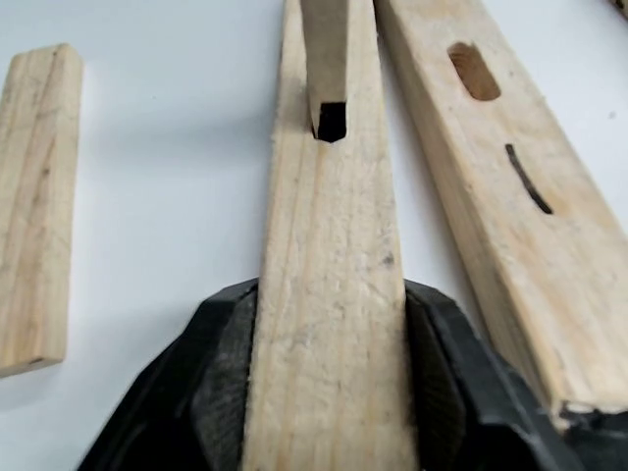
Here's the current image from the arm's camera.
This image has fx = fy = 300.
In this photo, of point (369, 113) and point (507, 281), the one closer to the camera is point (507, 281).
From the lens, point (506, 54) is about 11.6 cm away.
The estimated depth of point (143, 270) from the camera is 10.1 cm.
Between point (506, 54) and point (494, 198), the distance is 7.1 cm.
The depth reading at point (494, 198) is 8.9 cm.
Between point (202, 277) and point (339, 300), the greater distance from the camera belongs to point (202, 277).
